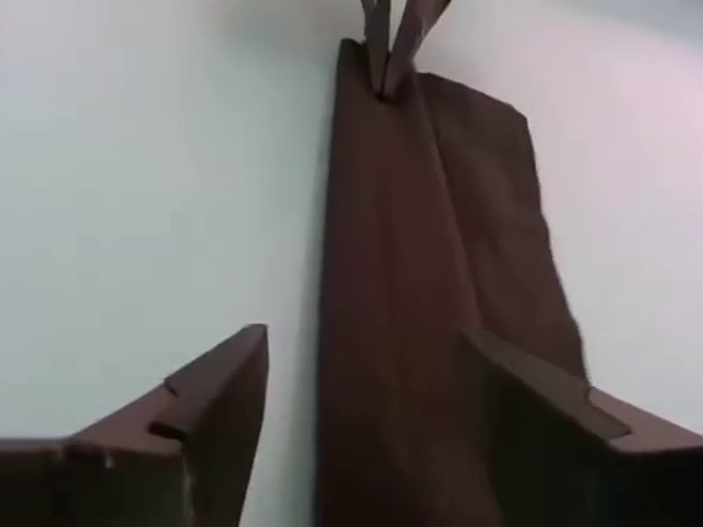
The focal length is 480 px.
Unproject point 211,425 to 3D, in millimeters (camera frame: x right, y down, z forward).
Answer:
(-20, 23, 65)

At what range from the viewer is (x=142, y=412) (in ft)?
0.21

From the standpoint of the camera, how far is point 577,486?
6.5cm

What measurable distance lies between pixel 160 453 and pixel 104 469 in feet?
0.05

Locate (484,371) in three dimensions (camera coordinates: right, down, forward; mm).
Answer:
(24, 20, 90)

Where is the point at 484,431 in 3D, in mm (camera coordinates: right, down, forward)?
(25, 32, 91)

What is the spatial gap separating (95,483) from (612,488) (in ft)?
0.19

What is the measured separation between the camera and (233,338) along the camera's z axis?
9.2 cm

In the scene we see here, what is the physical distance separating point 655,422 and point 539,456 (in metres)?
0.02

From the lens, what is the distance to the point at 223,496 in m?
0.07

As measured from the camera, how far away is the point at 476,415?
9.3cm

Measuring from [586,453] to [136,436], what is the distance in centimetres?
5.7

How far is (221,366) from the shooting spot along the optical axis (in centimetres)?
7.9

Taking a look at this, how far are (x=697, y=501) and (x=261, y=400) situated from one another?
0.07 meters

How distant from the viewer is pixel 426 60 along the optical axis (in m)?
0.32

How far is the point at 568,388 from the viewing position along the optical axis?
7.5 cm

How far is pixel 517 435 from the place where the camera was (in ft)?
0.26
